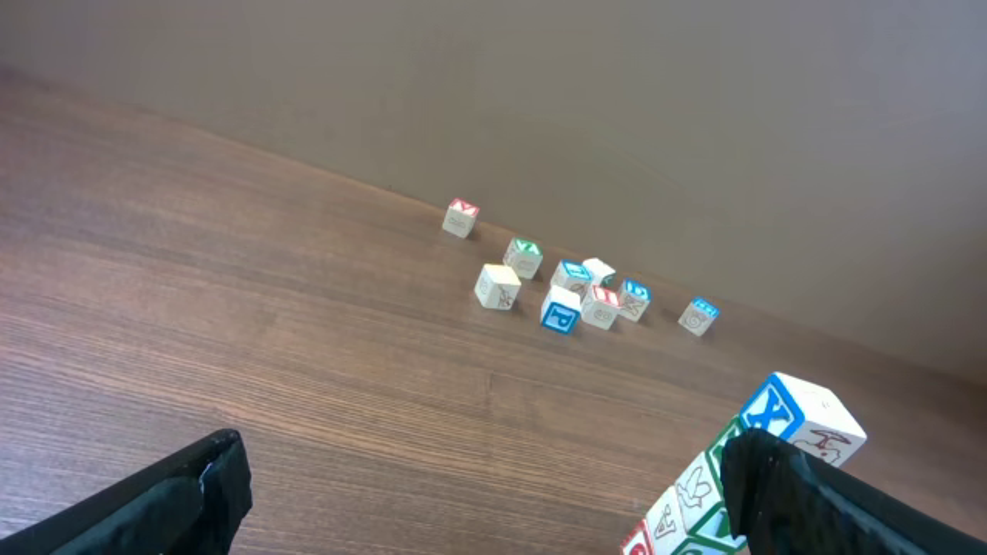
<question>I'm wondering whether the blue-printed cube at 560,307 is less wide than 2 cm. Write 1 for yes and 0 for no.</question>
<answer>0</answer>
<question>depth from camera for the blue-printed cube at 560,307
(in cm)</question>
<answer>46.9</answer>
